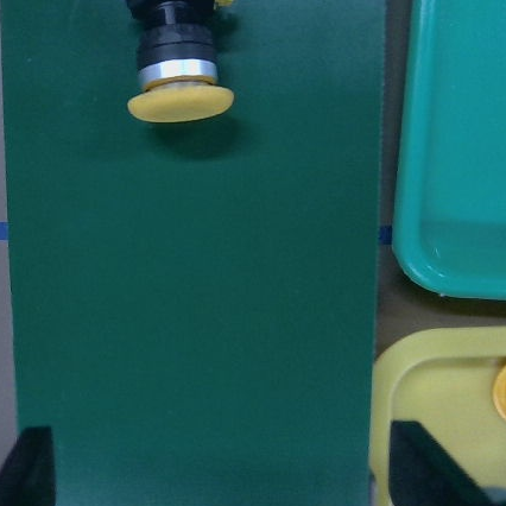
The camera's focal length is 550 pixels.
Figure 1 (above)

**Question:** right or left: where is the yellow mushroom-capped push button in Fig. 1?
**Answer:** left

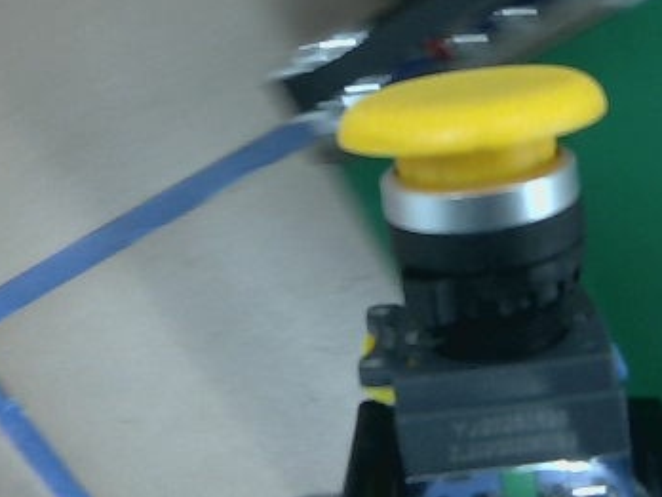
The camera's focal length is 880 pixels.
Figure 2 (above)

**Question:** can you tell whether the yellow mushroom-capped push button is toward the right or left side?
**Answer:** right

